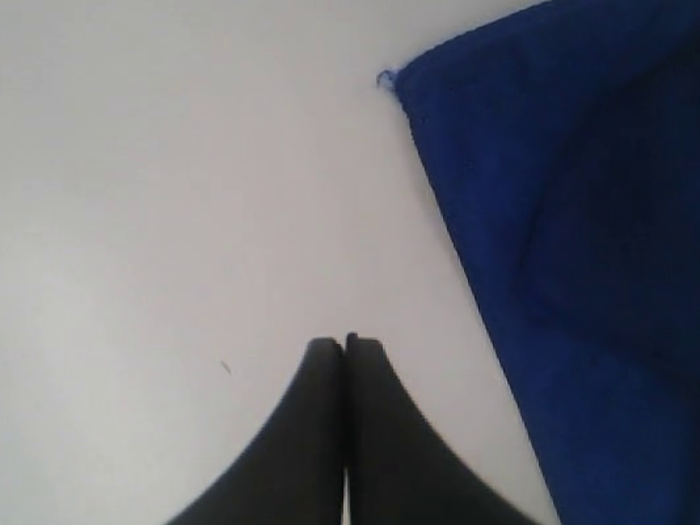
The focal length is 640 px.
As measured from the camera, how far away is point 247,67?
26.8 cm

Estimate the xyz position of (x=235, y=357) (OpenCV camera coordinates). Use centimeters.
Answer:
(-4.9, 4.1, 28.0)

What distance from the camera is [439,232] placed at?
281 millimetres

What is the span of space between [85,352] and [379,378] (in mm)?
210

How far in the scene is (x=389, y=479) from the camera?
75mm

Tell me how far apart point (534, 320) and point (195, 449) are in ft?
0.505

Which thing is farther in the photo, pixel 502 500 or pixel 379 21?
pixel 379 21

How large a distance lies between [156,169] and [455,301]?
0.460ft

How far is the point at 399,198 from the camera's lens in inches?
10.95

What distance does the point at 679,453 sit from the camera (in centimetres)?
28.7

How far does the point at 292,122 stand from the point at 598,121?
129mm

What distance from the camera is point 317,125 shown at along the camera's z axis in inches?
10.74

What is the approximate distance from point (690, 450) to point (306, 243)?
186 millimetres

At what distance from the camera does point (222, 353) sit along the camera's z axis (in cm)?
27.9

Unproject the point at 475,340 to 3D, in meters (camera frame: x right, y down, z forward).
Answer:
(0.054, 0.034, 0.286)

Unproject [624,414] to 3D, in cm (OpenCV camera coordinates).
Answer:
(11.6, 6.3, 28.4)

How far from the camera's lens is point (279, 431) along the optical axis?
0.086 meters

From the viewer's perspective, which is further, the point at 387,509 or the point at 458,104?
the point at 458,104

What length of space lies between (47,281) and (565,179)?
222 mm

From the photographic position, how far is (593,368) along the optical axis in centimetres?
28.2
